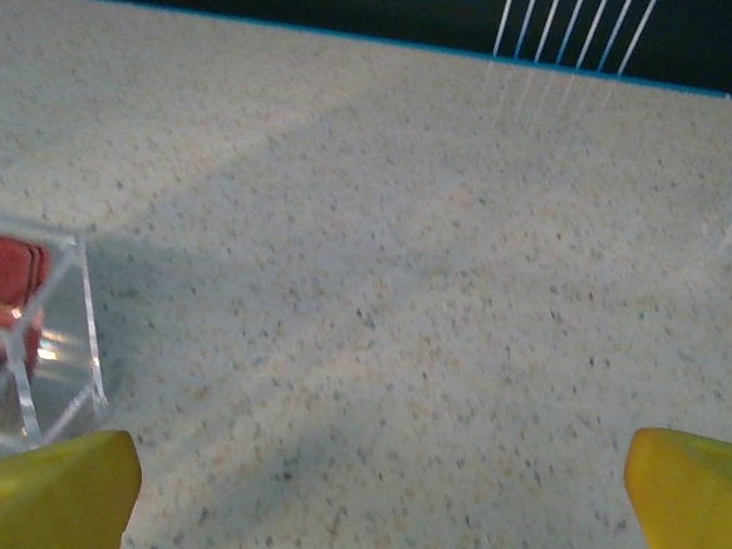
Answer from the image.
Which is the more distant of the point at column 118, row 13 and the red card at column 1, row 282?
point at column 118, row 13
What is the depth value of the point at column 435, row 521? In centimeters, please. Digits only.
15.6
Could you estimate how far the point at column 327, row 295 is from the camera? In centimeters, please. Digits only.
21.5
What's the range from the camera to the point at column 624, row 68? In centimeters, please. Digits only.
40.9
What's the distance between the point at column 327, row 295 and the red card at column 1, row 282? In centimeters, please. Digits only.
11.5
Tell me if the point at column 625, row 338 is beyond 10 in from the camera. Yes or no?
no
